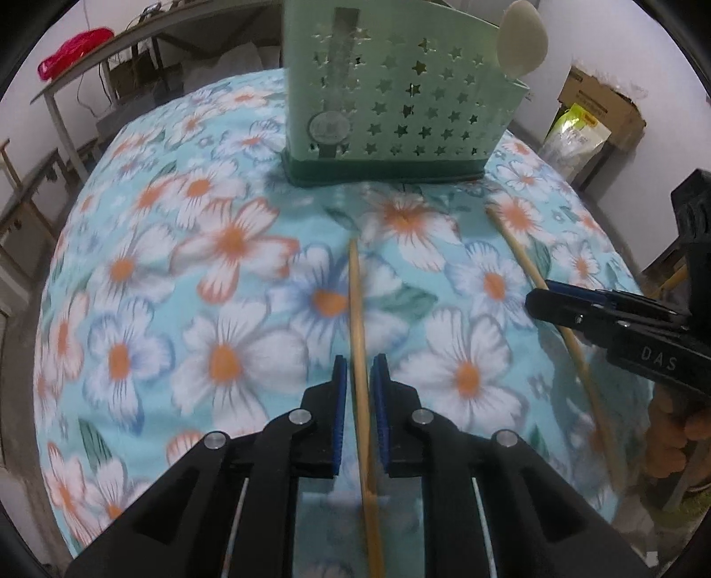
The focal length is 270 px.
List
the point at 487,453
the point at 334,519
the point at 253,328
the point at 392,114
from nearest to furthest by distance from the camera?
the point at 487,453, the point at 334,519, the point at 253,328, the point at 392,114

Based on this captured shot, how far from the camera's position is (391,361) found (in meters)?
0.123

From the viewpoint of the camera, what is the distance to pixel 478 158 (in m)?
0.195

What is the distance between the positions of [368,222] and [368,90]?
8.2 centimetres

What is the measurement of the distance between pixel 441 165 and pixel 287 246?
13.7cm

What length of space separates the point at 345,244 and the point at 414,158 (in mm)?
93

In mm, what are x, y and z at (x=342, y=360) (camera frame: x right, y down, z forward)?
(-6, 26, 114)

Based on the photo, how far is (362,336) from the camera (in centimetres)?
12.5

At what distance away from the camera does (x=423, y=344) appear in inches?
5.06

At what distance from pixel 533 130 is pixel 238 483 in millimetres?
2376

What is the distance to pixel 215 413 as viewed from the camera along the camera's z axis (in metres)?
0.101

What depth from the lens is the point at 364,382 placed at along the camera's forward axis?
0.114 metres

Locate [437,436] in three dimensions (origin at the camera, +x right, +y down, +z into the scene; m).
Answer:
(0.023, 0.039, 0.068)

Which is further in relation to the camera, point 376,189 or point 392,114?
point 376,189

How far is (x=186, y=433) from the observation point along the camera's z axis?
9.5cm

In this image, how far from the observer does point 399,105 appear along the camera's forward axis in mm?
135

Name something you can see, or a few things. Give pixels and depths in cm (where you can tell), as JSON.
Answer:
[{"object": "chopstick", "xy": [361, 355], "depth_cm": 12.0}, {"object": "floral cloth", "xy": [177, 289], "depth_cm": 12.4}, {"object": "spoon", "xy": [521, 39]}]

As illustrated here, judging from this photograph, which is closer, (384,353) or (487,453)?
(487,453)
